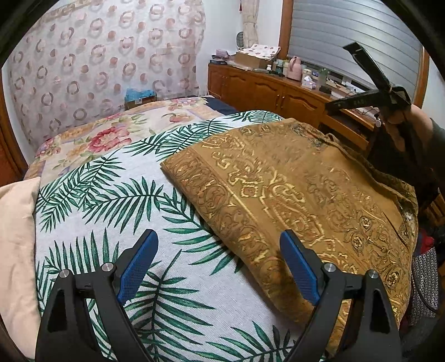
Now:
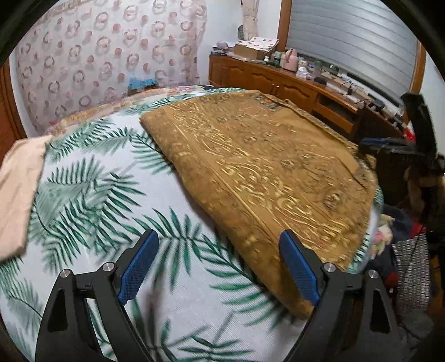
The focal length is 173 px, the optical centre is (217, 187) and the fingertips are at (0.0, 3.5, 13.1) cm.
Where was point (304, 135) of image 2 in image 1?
[355, 183]
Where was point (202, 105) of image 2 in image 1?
[246, 140]
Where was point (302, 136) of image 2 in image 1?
[355, 185]
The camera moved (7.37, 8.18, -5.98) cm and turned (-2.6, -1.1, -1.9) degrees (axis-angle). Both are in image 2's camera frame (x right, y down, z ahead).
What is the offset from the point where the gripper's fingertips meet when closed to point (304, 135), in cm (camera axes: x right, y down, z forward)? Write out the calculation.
Same point in image 1: (355, 183)
Lens distortion: too large to triangulate
Depth by eye ≈ 26.0 cm
Right of the camera ≈ 14.8 cm
Down from the camera ≈ -9.0 cm
From the fingertips = (right, down, depth) - fingertips = (14.8, -9.0, 26.0) - (0.0, 3.5, 13.1) = (14.8, -12.5, 12.9) cm
Would the fingertips close on that exact spot? no
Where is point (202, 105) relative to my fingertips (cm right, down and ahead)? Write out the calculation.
Same point in image 1: (246, 140)
Lens distortion: small
Without the rotation = (246, 140) rotated by (2.6, 1.1, 1.9) degrees = (252, 132)
Disparity in x = 252 - 202 = 50 px
Pixels from centre = 252 - 217 = 35 px
Depth = (focal length · move right - pixels from centre · move ahead) / disparity = (173 · 7.37 - 35 · (-5.98)) / 50 = (1275.01 - (-209.3)) / 50 = 1484.31 / 50 = 29.7 cm
Right of the camera ≈ -2.8 cm
Down from the camera ≈ -15.2 cm
From the fingertips = (right, down, depth) - fingertips = (-2.8, -15.2, 29.7) - (0.0, 3.5, 13.1) = (-2.8, -18.7, 16.6) cm
Would the fingertips close on that exact spot? no
